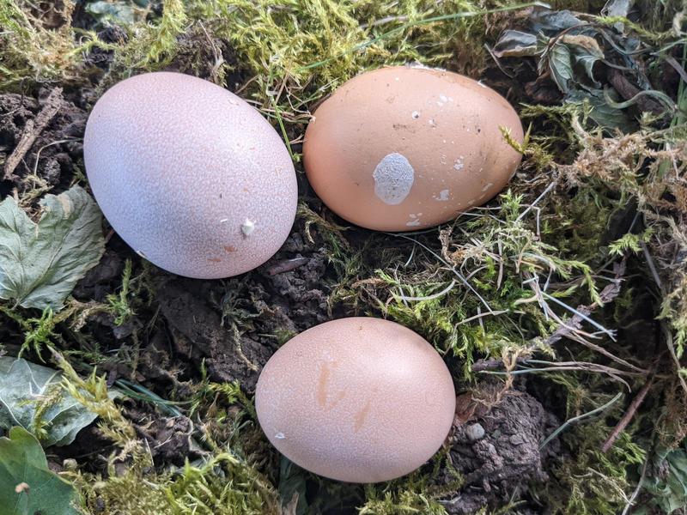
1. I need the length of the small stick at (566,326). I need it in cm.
close to 4.8 centimetres
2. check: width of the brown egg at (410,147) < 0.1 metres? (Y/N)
Y
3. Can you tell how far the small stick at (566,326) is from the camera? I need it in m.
0.144 metres, roughly.
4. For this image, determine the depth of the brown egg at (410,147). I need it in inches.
The camera is 5.5 inches from the brown egg at (410,147).
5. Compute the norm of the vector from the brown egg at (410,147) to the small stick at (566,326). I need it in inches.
It's about 2.4 inches.
